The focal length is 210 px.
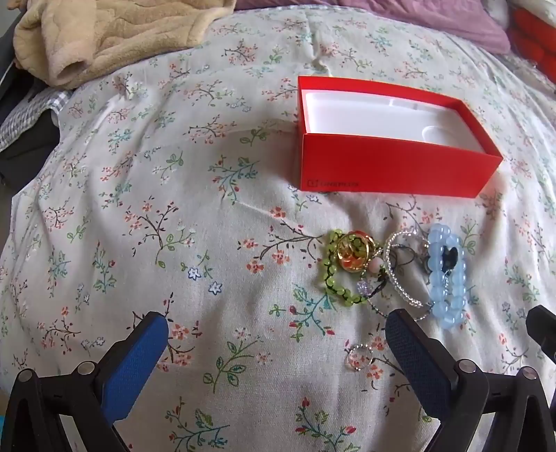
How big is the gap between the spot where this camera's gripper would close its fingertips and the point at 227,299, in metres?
0.05

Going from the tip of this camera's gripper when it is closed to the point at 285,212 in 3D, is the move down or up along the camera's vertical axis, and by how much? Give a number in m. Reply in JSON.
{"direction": "up", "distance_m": 0.050}

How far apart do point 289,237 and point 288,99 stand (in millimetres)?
175

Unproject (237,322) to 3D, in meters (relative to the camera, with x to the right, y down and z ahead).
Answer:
(-0.026, 0.057, 0.155)

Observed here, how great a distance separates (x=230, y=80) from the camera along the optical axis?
293 millimetres

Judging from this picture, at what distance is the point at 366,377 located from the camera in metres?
0.13

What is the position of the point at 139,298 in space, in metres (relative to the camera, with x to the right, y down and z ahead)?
(-0.104, 0.048, 0.166)

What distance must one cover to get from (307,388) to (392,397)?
5.6 cm

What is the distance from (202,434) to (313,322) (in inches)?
4.06

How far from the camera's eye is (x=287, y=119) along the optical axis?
0.807 feet

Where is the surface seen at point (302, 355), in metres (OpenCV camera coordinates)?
(0.015, 0.074, 0.142)

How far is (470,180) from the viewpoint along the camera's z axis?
17.6cm

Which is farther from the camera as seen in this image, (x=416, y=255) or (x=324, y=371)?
(x=416, y=255)

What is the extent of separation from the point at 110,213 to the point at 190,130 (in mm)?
123

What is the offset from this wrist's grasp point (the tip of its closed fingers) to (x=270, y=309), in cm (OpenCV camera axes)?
(-0.5, 1.3, 2.8)

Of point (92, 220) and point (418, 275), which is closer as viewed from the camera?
point (418, 275)

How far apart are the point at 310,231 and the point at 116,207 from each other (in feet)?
0.62

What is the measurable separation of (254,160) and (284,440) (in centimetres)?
21.4

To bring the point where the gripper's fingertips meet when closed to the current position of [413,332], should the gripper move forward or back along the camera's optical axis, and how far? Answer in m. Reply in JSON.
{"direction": "back", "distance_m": 0.048}

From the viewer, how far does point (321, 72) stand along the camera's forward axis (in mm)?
295

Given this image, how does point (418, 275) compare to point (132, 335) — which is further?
point (418, 275)

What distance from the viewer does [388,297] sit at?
0.16 m

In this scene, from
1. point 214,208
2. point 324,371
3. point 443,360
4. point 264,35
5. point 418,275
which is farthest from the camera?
point 264,35

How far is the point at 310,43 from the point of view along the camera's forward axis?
31.7 centimetres

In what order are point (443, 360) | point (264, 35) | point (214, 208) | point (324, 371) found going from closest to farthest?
1. point (443, 360)
2. point (324, 371)
3. point (214, 208)
4. point (264, 35)

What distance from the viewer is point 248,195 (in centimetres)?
20.1

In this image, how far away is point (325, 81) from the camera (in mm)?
203
